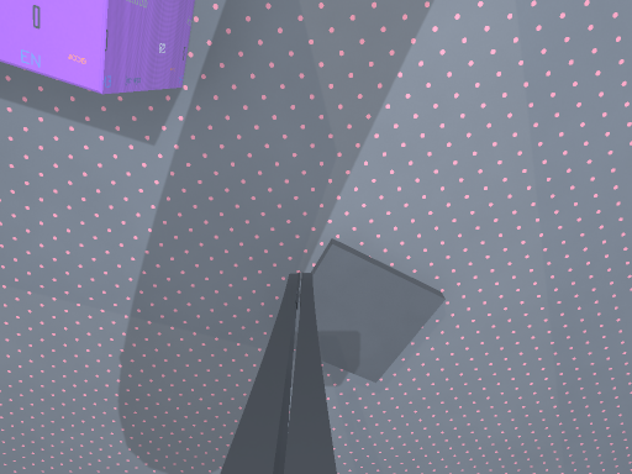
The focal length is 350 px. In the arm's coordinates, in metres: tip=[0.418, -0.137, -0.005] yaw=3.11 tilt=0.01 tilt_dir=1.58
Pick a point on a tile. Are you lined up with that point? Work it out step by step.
Tile: at (365, 310)
Going straight down, the gripper lands at: (303, 245)
Offset right in the picture: about 0.036 m
Offset up in the picture: about -0.042 m
Picture right, in the arm's axes = (cos(yaw), sin(yaw)) = (cos(3.11), sin(3.11)) = (-1.000, 0.032)
Picture up, in the arm's axes = (-sin(yaw), cos(yaw)) = (-0.032, -1.000)
Move = offset right * picture right + offset up * picture up = 0.036 * (-1.000, 0.032) + (-0.042) * (-0.032, -1.000) = (-0.035, 0.043) m
Goal = tip + move = (0.418, -0.137) + (-0.035, 0.043) = (0.383, -0.094) m
Length of the move = sqrt((-0.035)^2 + 0.043^2) = 0.055 m
Lined up (within 0.02 m)? 0.055 >= 0.02, so no
